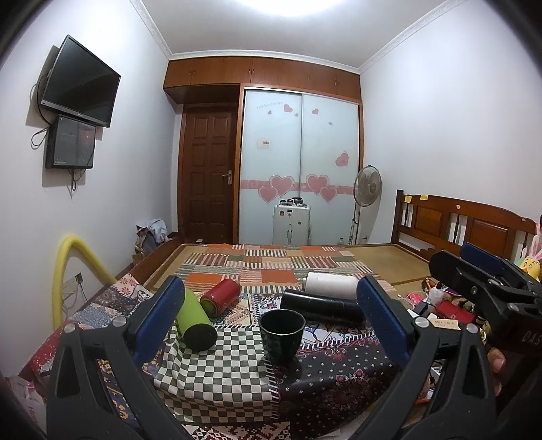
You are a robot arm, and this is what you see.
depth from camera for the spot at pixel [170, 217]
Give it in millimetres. 2833 millimetres.
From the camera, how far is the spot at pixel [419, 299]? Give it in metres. 0.753 metres.
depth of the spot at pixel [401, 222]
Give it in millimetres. 1685 millimetres.
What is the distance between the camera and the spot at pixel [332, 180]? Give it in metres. 2.441 metres.
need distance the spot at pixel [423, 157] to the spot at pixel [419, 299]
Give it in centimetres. 122.5 centimetres.
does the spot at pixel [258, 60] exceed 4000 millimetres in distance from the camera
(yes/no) No.
